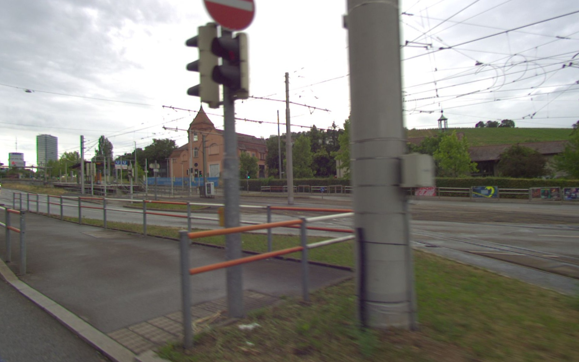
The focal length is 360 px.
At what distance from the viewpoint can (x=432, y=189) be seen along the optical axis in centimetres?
3336

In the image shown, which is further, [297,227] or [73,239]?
[297,227]

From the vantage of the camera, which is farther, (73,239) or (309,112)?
(309,112)

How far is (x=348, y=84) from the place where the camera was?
3.60 meters

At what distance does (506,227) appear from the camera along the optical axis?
12.0m

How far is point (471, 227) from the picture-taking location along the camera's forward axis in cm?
1229

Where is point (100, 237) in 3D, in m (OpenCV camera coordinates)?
(-5.20, 1.52, 9.84)

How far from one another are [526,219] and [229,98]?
15.0 m

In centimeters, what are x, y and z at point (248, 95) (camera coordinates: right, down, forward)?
(-40, -81, 354)

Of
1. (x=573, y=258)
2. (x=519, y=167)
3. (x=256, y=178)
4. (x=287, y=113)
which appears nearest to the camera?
(x=573, y=258)

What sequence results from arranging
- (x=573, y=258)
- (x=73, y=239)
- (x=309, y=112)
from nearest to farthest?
(x=573, y=258)
(x=73, y=239)
(x=309, y=112)

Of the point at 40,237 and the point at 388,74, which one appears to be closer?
the point at 388,74

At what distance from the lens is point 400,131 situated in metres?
3.31

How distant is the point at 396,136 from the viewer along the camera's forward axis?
10.8ft

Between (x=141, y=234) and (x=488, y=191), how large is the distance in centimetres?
2889

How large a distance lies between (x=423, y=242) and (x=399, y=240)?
23.9 inches

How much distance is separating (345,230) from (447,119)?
2159 inches

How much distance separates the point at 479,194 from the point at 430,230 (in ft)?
74.6

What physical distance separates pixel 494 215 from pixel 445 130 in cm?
4634

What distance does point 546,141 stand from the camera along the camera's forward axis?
58.3m

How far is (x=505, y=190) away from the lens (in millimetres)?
32389

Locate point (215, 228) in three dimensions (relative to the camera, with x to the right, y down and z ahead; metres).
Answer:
(-2.60, 1.63, 12.68)

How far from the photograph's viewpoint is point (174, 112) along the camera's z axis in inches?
1089
